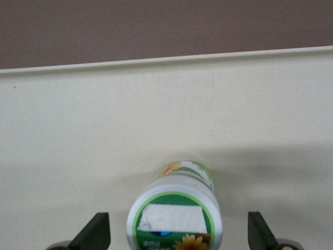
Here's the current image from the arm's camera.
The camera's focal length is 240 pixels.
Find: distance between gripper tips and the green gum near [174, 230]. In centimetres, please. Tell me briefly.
2.8 centimetres.
